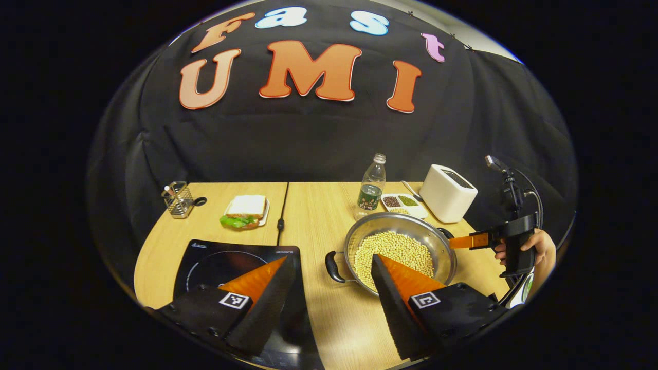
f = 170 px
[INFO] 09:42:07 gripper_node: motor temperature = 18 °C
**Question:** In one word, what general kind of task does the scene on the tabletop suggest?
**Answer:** Cooking

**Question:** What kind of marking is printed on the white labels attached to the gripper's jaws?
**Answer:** Black-and-white square fiducial markers

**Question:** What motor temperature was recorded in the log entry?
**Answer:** The recorded motor temperature was 18 °C.

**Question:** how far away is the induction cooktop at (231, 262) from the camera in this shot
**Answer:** 23.6 centimetres.

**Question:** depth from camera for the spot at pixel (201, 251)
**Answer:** 23.5 centimetres.

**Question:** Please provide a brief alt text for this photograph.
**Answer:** Fisheye view of a gripper over a kitchen-style tabletop

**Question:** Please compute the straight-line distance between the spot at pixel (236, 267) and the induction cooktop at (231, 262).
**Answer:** 1.8 centimetres.

